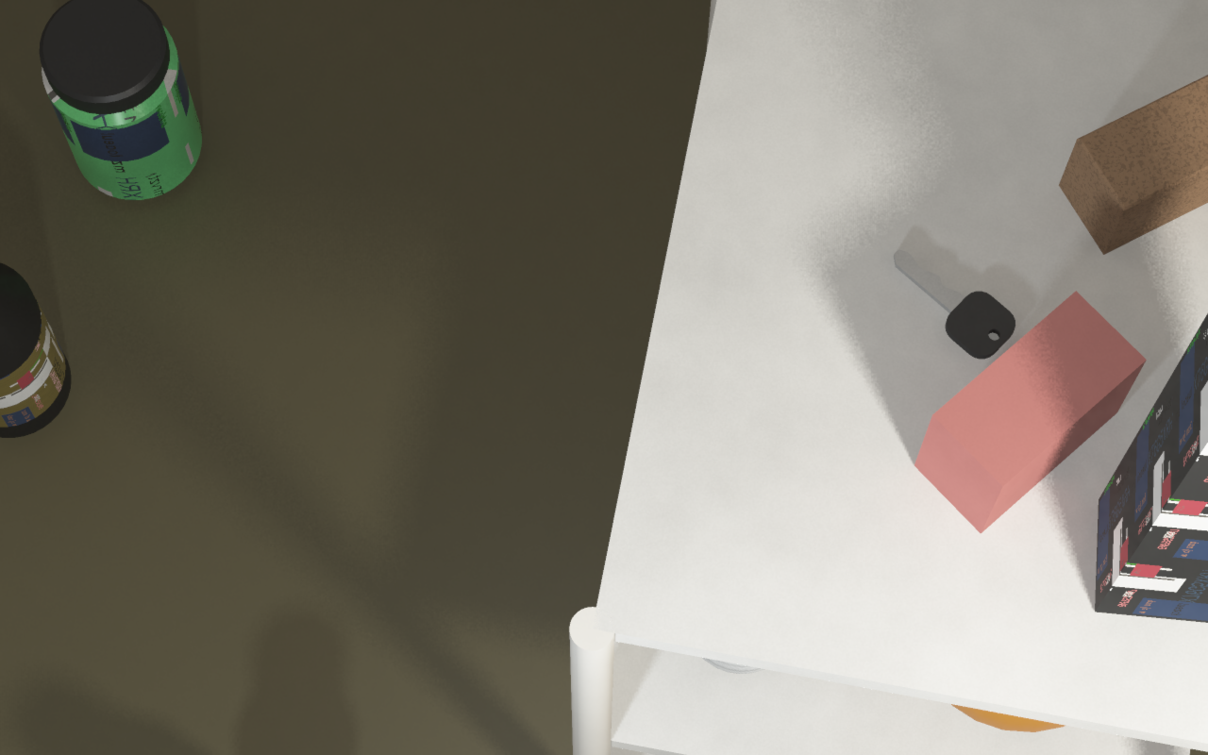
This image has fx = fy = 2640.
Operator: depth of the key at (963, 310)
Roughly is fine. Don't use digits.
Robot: Eight hundred seventy-four millimetres.
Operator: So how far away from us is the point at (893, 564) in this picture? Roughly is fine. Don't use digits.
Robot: Eight hundred forty-seven millimetres.
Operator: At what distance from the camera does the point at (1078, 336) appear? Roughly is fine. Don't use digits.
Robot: Eight hundred twenty-three millimetres.
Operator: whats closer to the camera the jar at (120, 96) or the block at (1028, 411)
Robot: The block.
